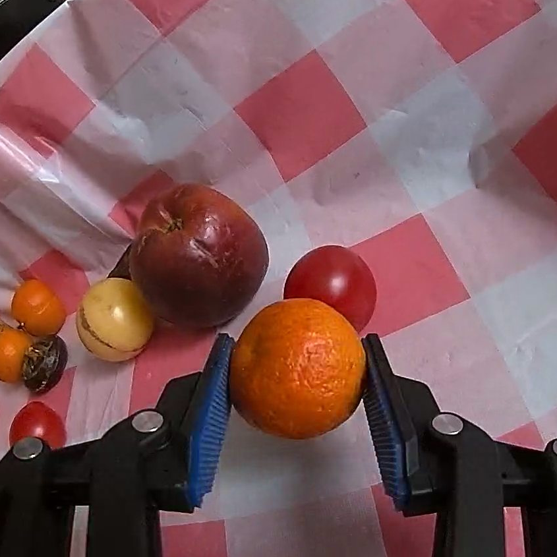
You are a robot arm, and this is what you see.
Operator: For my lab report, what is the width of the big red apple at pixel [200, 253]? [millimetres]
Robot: 63 millimetres
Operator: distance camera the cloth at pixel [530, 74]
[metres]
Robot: 0.151 metres
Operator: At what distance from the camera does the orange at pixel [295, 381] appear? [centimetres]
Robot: 9.6 centimetres
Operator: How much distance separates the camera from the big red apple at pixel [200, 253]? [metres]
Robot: 0.170 metres
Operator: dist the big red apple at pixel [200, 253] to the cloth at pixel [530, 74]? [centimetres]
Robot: 16.9 centimetres
